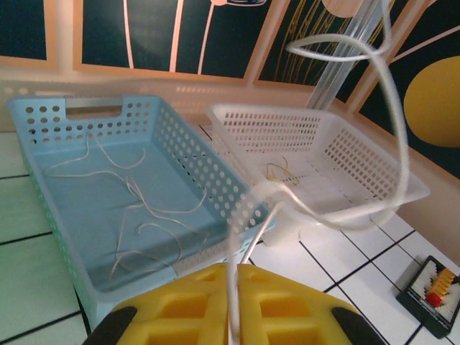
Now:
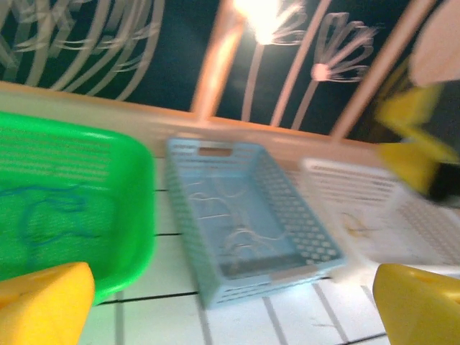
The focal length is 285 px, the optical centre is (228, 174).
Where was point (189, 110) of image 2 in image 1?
[44, 57]
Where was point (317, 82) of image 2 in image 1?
[216, 8]
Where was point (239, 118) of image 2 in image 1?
[124, 64]
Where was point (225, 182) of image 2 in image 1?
[120, 150]
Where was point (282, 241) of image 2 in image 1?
[199, 211]
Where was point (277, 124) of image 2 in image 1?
[178, 69]
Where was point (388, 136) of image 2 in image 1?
[304, 72]
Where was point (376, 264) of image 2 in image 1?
[308, 217]
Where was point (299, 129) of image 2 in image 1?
[206, 72]
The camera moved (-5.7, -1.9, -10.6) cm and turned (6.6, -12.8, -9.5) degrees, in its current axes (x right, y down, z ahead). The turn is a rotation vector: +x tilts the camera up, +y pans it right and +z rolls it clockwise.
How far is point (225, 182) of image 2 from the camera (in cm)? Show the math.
In image 1: (120, 150)
Lens distortion: small
Corrected for the turn = (120, 150) rotated by (-6.6, 12.8, 9.5) degrees = (191, 172)
Disparity in x = 191 - 225 = -34 px
Pixels from centre = 191 - 228 = -37 px
Depth = (focal length * move right - pixels from centre * move ahead) / disparity = (285 * (-5.7) - (-37) * (-10.6)) / (-34) = (-1624.5 - 392.2) / (-34) = -2016.7 / (-34) = 59.3 cm
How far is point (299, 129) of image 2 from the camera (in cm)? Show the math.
In image 1: (206, 72)
Lens distortion: small
Corrected for the turn = (206, 72) rotated by (-6.6, 12.8, 9.5) degrees = (284, 110)
Disparity in y = 110 - 129 = -19 px
Pixels from centre = 110 - 174 = -64 px
Depth = (focal length * move down - pixels from centre * move ahead) / disparity = (285 * (-1.9) - (-64) * (-10.6)) / (-19) = (-541.5 - 678.4) / (-19) = -1219.9 / (-19) = 64.2 cm
